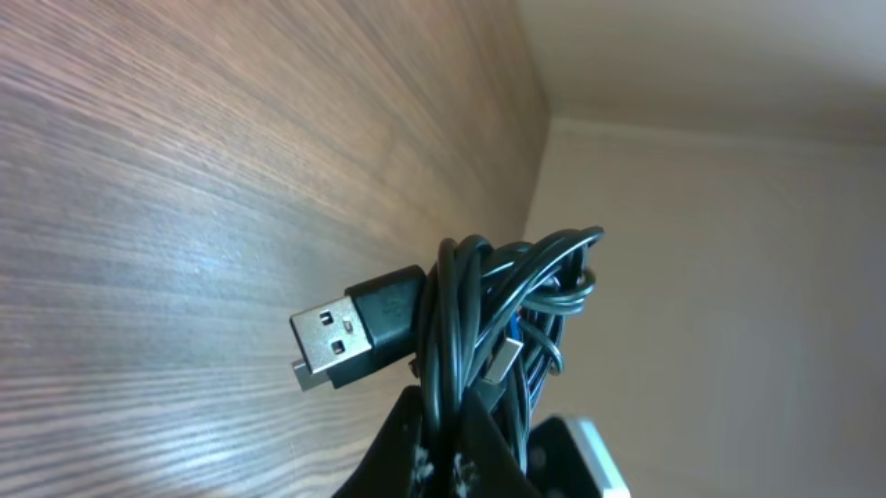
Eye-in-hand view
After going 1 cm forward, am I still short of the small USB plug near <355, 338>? yes
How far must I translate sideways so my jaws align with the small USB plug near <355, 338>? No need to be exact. left: 2 cm
